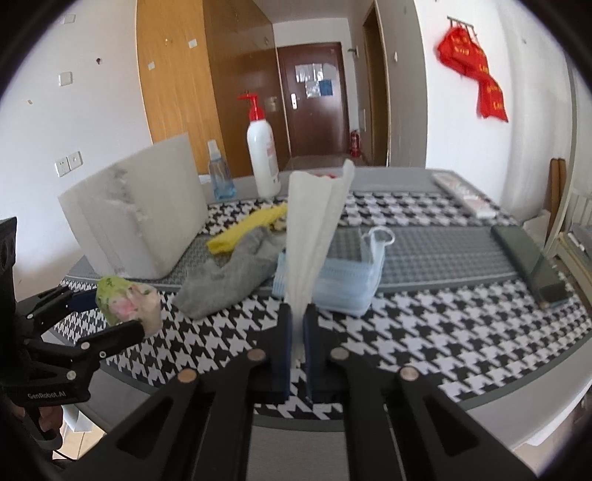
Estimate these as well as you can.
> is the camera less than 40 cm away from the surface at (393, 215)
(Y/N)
Y
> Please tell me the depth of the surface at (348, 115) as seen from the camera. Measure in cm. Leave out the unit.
310.9
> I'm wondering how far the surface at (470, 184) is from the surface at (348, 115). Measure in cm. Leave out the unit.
340.7
